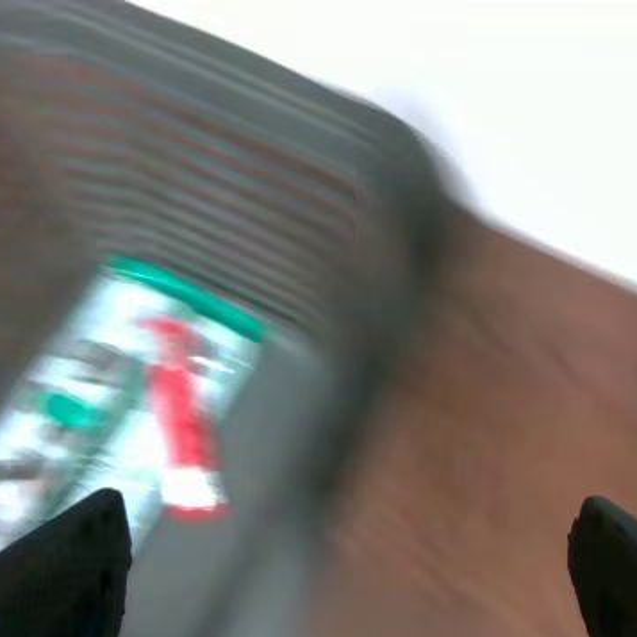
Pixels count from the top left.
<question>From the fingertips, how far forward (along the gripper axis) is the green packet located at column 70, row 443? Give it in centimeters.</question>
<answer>Around 27.7 cm.</answer>
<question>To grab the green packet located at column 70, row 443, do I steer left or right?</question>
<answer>Left.</answer>
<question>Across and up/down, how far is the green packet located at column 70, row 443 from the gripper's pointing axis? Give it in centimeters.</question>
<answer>Left: 21.6 cm, then down: 20.0 cm.</answer>
